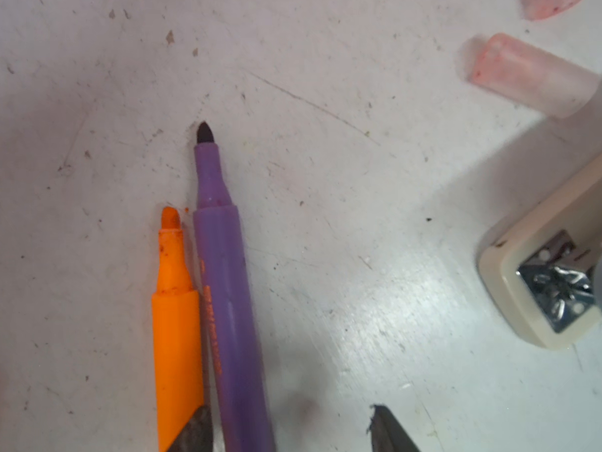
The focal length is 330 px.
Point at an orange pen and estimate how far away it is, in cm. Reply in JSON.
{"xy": [177, 348], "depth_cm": 10.5}
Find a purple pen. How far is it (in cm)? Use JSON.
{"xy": [229, 338], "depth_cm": 10.7}
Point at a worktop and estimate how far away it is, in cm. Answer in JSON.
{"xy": [18, 152], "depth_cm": 11.2}
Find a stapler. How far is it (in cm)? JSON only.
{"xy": [551, 262], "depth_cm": 10.9}
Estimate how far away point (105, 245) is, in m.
0.114
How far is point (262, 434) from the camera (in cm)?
11.0
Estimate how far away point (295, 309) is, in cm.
11.9
